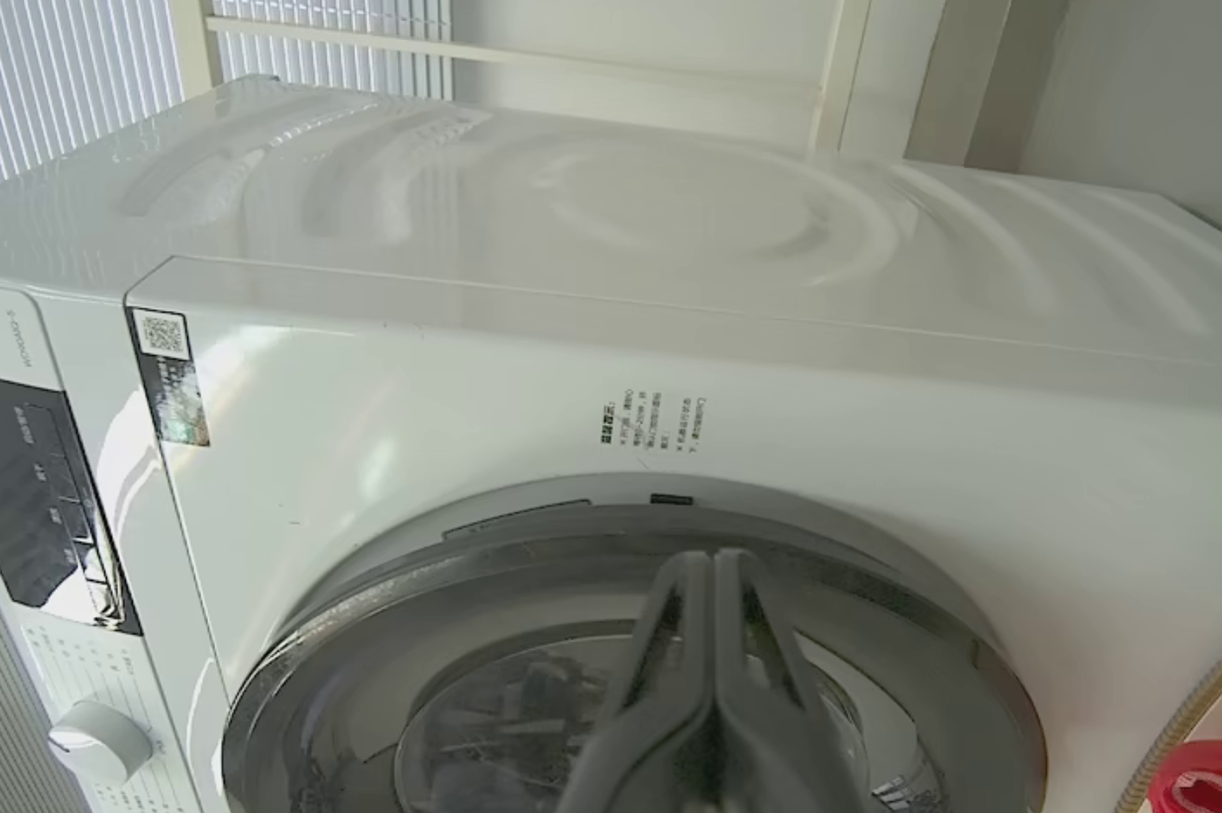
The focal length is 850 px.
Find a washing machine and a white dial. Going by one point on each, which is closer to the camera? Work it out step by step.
Washing machine: at (376, 360), depth ~ 37.1 cm
White dial: at (99, 741), depth ~ 49.2 cm
Depths: 37.1 < 49.2
Closer to the camera: washing machine
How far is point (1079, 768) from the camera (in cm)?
54.0
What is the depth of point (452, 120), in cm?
67.2
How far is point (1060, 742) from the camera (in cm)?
52.4
